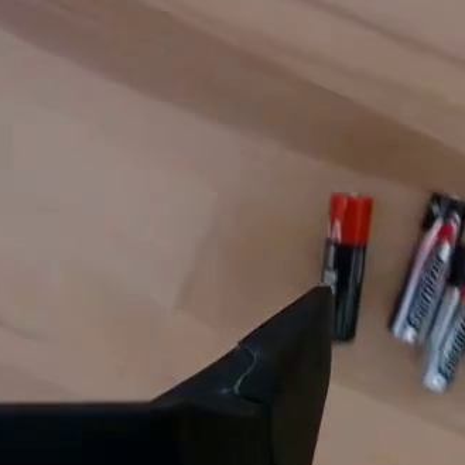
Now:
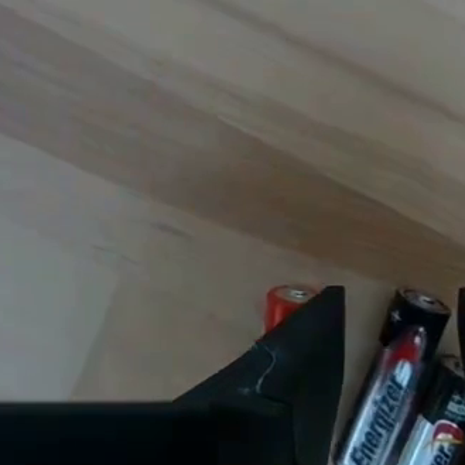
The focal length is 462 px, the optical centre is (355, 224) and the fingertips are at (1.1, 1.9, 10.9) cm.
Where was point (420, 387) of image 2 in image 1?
[452, 264]
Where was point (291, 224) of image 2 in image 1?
[345, 145]
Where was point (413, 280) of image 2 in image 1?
[441, 186]
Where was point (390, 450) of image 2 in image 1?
[433, 312]
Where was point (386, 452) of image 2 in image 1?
[431, 315]
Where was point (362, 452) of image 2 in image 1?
[415, 315]
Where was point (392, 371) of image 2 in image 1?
[434, 249]
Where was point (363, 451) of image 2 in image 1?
[416, 314]
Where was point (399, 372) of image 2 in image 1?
[440, 249]
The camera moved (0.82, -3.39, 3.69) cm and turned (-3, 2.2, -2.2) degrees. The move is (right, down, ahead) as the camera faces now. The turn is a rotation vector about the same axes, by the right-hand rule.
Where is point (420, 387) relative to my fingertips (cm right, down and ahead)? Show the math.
In image 1: (452, 264)
Lens distortion: small
With the camera's turn undone = (452, 264) rotated by (3, -2.2, 2.2) degrees = (432, 243)
Disparity in y = 243 − 387 = -144 px
Pixels from centre = 243 − 224 = 19 px
Depth = (focal length × move down − pixels from centre × move ahead) / disparity = (462 × (-3.39) − 19 × 3.69) / (-144) = (-1566.18 − 70.11) / (-144) = -1636.29 / (-144) = 11.4 cm
Right of the camera = (x − centre x) × depth / focal length = (420 − 355) × 11.4 / 462 = 1.6 cm
Down from the camera = (y − centre y) × depth / focal length = (387 − 224) × 11.4 / 462 = 4.0 cm
Offset = (right, down, depth) − fingertips = (1.6, 4.0, 11.4) − (1.1, 1.9, 10.9) = (0.5, 2.1, 0.5) cm
Is that point where the fingertips would close? no
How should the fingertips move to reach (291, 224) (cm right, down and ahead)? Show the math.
In image 1: (345, 145)
Lens distortion: small
With the camera's turn undone = (345, 145) rotated by (3, -2.2, 2.2) degrees = (331, 119)
Disparity in y = 119 − 224 = -105 px
Pixels from centre = 119 − 224 = -105 px
Depth = (focal length × move down − pixels from centre × move ahead) / disparity = (462 × (-3.39) − (-105) × 3.69) / (-105) = (-1566.18 − (-387.45)) / (-105) = -1178.73 / (-105) = 11.2 cm
Right of the camera = (x − centre x) × depth / focal length = (291 − 355) × 11.2 / 462 = -1.6 cm
Down from the camera = (y − centre y) × depth / focal length = (224 − 224) × 11.2 / 462 = 0.0 cm
Offset = (right, down, depth) − fingertips = (-1.6, 0.0, 11.2) − (1.1, 1.9, 10.9) = (-2.7, -1.9, 0.3) cm
Is that point where the fingertips would close? maybe
